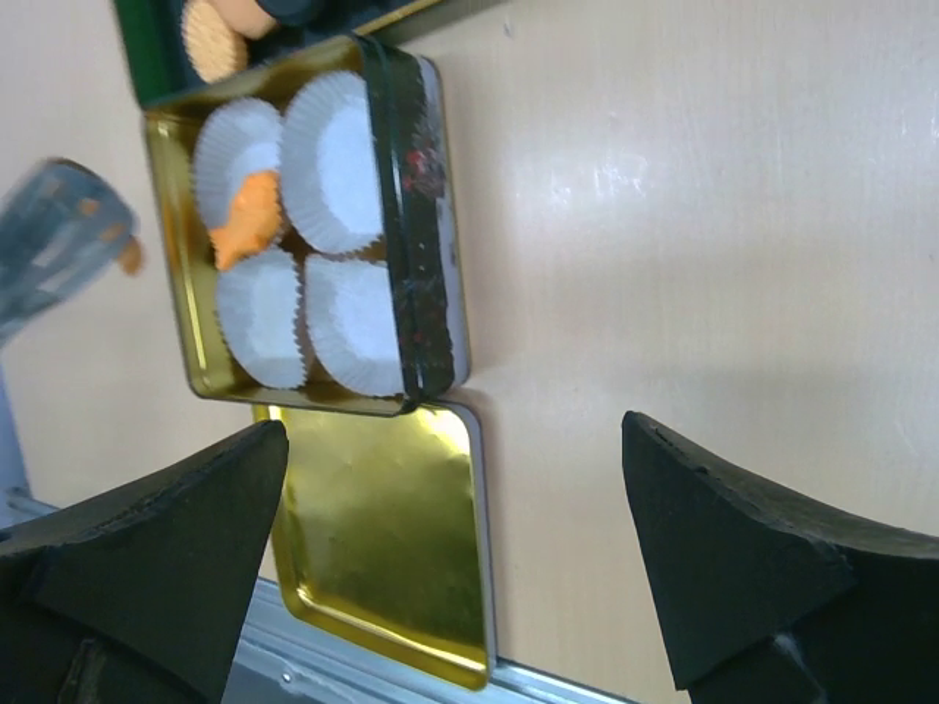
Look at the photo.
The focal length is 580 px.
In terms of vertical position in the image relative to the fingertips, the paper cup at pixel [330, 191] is further up.
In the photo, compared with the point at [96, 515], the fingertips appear higher.
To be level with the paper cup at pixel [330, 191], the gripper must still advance 0.197 meters.
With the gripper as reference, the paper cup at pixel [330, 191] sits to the left.
